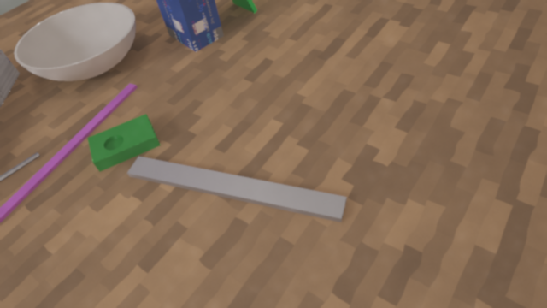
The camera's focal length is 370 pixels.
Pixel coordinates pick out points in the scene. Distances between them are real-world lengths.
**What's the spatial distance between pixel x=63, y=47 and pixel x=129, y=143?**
248 mm

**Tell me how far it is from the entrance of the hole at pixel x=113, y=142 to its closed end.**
5 mm

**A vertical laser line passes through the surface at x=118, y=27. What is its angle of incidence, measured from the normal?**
46 degrees

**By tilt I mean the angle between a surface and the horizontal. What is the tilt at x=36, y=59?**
53 degrees

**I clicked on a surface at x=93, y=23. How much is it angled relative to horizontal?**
52 degrees

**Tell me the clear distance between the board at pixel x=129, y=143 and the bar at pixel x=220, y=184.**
8 mm

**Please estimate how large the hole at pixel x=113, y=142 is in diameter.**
20 mm

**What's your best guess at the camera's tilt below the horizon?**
49 degrees

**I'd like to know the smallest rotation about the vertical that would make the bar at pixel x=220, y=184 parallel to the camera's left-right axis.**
18 degrees

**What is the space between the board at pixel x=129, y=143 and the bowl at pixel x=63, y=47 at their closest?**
96 mm

